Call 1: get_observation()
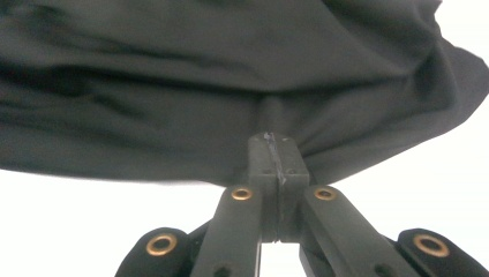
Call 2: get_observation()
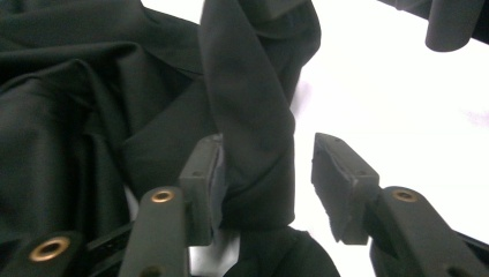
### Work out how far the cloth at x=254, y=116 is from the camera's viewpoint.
4.1 in.

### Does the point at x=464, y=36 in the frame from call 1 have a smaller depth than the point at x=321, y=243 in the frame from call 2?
No.

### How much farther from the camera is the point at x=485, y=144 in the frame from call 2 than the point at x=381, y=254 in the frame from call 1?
5.8 in.

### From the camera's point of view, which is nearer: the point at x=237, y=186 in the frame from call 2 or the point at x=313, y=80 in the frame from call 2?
The point at x=237, y=186 in the frame from call 2.

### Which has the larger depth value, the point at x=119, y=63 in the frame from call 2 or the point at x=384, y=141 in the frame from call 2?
The point at x=384, y=141 in the frame from call 2.

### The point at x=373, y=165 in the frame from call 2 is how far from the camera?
6.4 in.

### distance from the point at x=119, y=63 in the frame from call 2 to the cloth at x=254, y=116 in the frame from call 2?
3.4 in.

